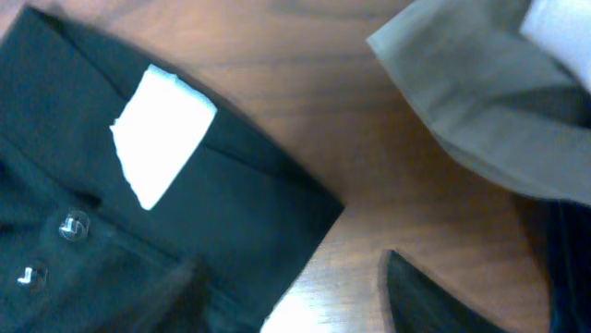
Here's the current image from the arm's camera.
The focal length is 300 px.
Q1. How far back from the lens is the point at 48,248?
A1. It's roughly 0.155 m from the lens.

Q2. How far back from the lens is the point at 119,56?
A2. It's roughly 0.169 m from the lens.

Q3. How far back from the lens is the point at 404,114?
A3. It's roughly 0.150 m from the lens.

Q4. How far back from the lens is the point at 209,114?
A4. It's roughly 0.159 m from the lens.

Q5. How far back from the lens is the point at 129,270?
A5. It's roughly 0.148 m from the lens.

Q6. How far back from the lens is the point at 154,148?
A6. It's roughly 0.157 m from the lens.

